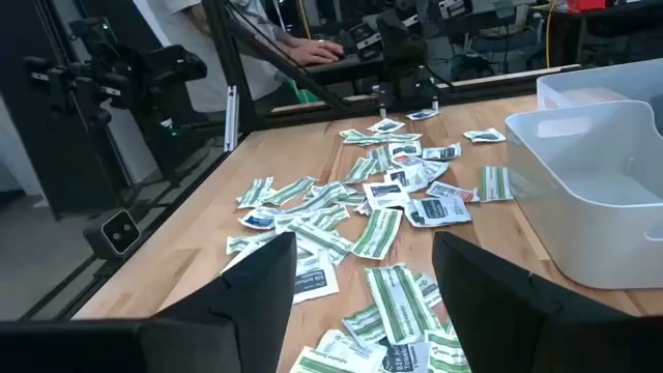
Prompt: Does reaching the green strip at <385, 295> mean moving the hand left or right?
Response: Right.

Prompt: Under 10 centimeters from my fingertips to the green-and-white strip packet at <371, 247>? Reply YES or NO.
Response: NO.

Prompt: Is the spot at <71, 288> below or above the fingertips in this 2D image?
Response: Below.

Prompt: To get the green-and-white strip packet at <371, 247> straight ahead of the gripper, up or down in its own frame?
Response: Down.

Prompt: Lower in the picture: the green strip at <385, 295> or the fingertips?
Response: The green strip at <385, 295>.

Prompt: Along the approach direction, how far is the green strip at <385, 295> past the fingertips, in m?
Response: 0.135 meters.

